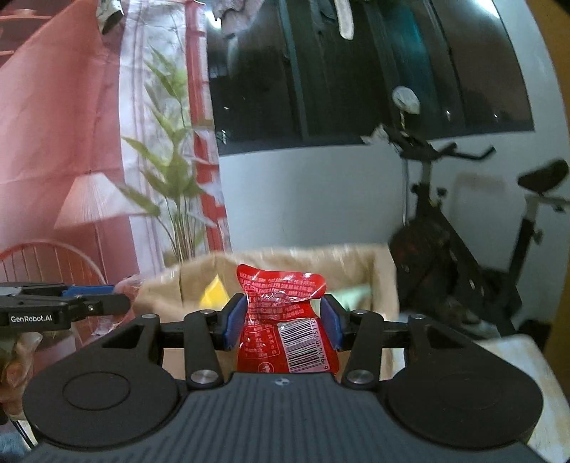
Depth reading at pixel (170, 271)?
35.6 cm.
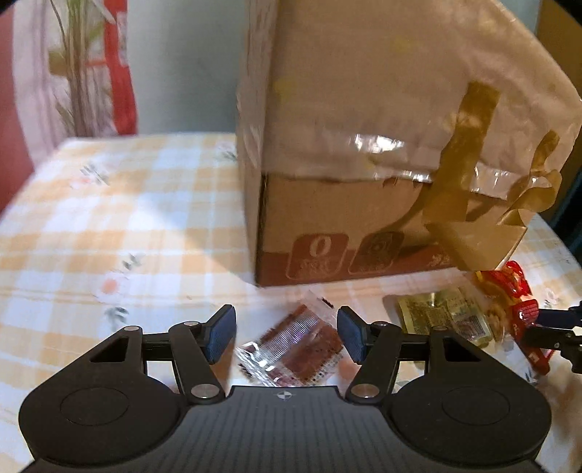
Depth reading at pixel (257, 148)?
12.2 cm.
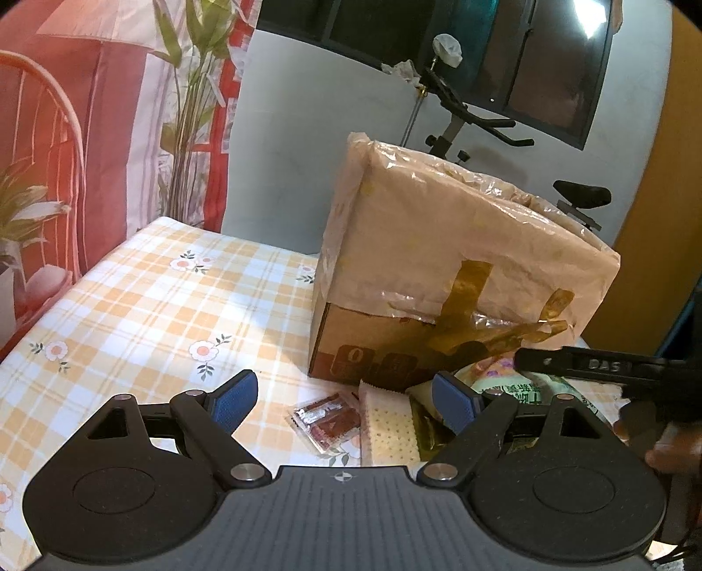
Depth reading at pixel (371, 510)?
5.0 cm.
